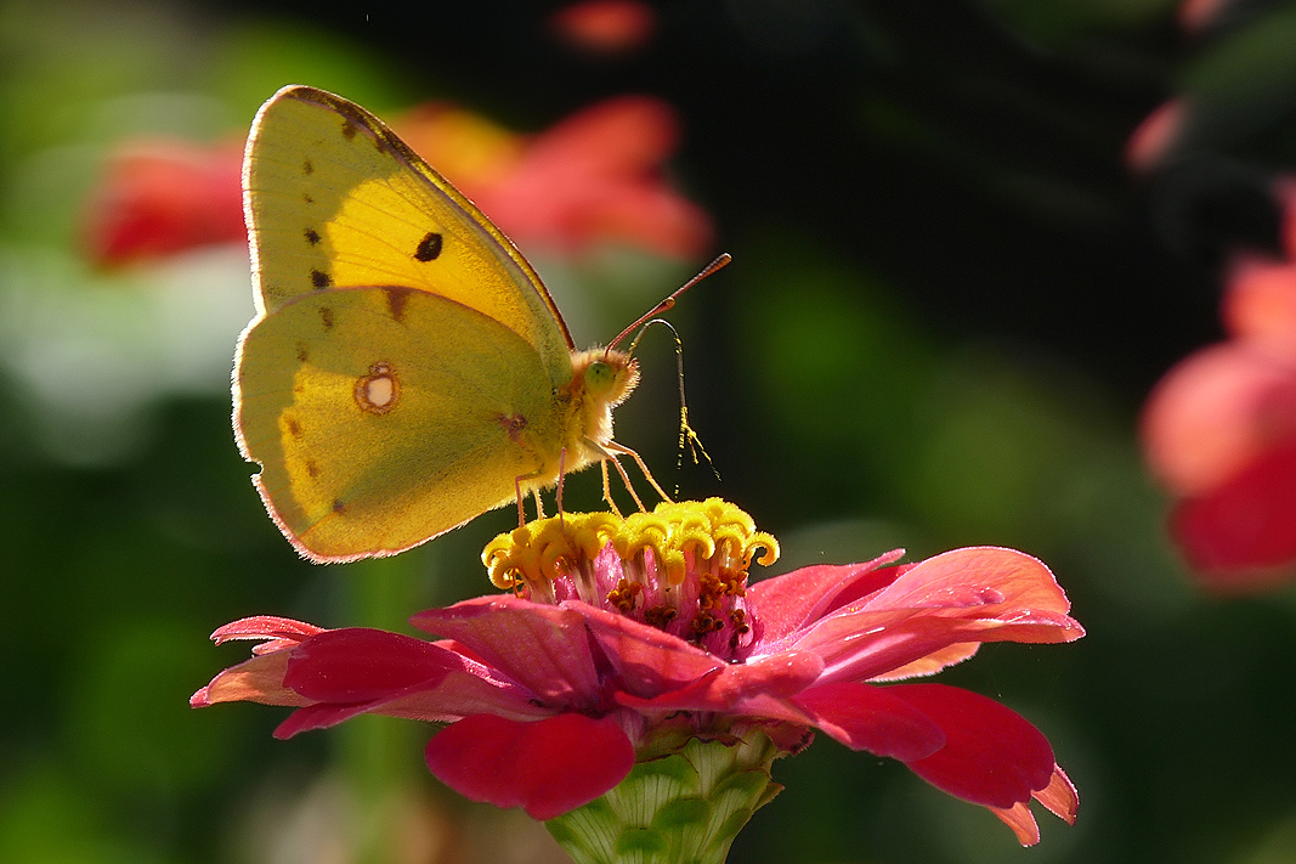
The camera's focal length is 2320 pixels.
In the depth comparison of the blurred orange flower near (459, 145) and the pink zinnia flower near (680, 660), the closer one is the pink zinnia flower.
The photo places the butterfly near (400, 343) at a depth of 6.7 in.
The blurred orange flower near (459, 145) and the butterfly near (400, 343) are 3.3 in apart.
The actual length of the blurred orange flower near (459, 145) is close to 2.5 in.
